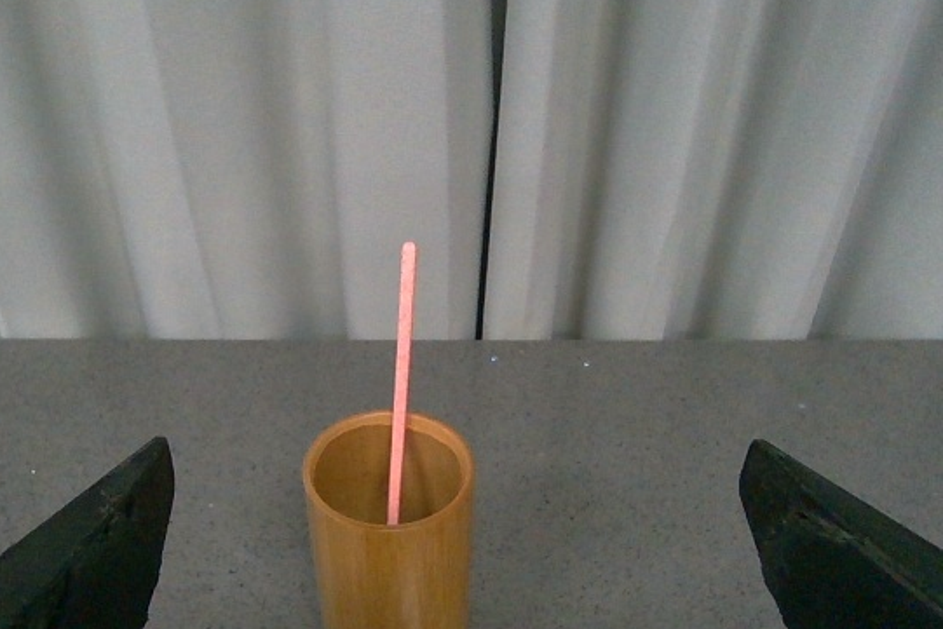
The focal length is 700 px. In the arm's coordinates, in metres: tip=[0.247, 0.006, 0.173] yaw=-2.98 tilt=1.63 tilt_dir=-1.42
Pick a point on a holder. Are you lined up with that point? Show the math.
Holder: pixel (389, 582)
Where the gripper would land if lowered straight down: below the picture
Error right in the picture ≈ -0.012 m
Error up in the picture ≈ 0.138 m
Picture right, in the arm's axes = (cos(yaw), sin(yaw)) = (cos(-2.98), sin(-2.98)) = (-0.987, -0.161)
Picture up, in the arm's axes = (-sin(yaw), cos(yaw)) = (0.161, -0.987)
Move = error right × picture right + error up × picture up = -0.012 × (-0.987, -0.161) + 0.138 × (0.161, -0.987) = (0.034, -0.134) m
Target = tip + move = (0.247, 0.006) + (0.034, -0.134) = (0.281, -0.128) m
Distance to move = √(0.034² + (-0.134)²) = 0.138 m
Lined up (within 0.02 m)? 0.138 ≥ 0.02, so no
